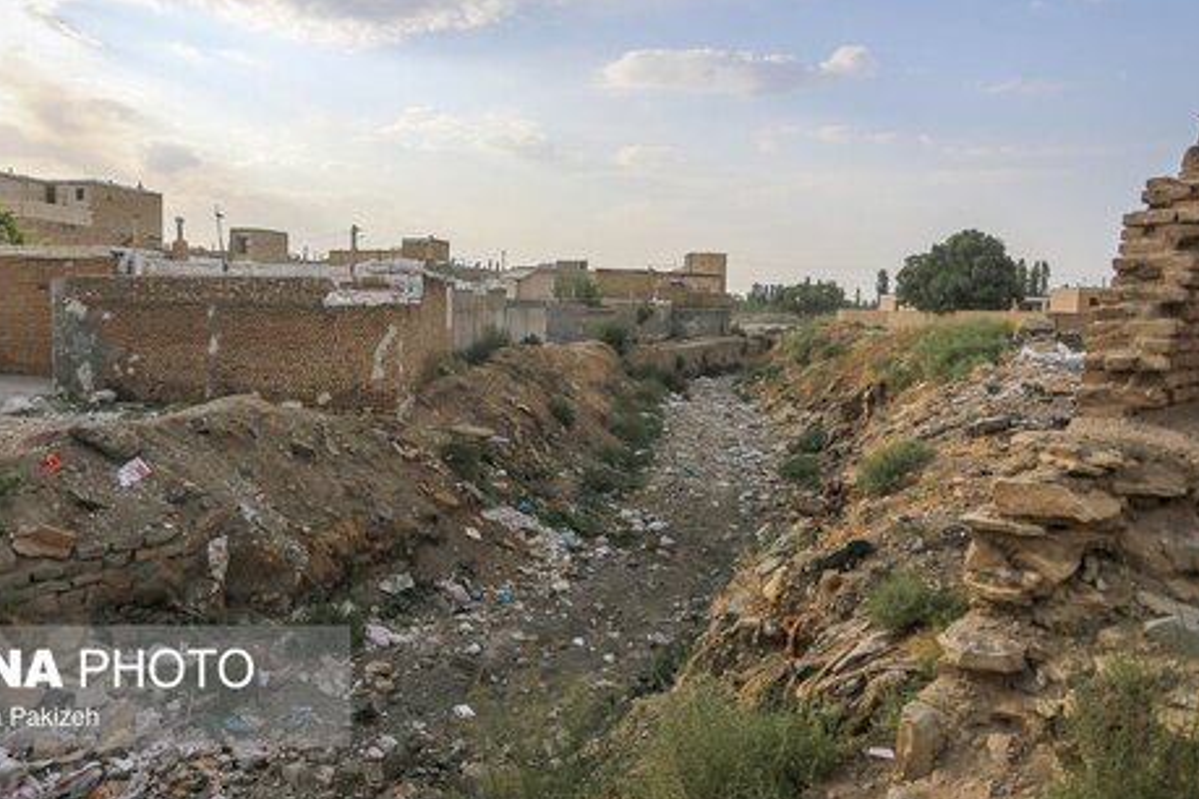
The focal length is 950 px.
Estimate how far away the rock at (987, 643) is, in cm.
362.9
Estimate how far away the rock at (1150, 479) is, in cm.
409.8
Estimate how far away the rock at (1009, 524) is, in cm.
394.4
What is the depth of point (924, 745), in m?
3.44
